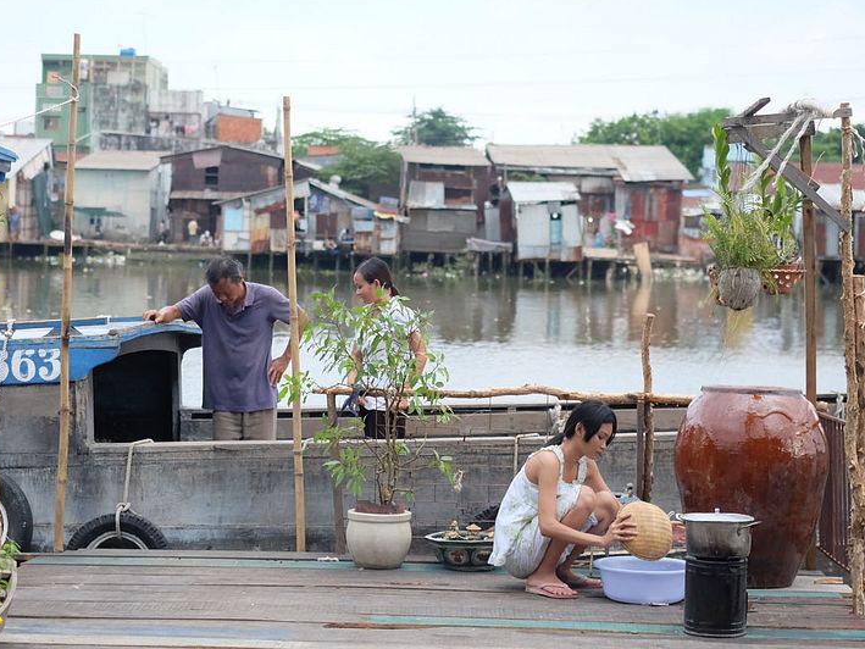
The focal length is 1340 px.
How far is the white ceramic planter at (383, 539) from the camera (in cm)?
626.6
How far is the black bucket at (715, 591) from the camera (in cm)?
515.6
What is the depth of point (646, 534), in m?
5.727
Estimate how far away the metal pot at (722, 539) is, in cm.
518.4
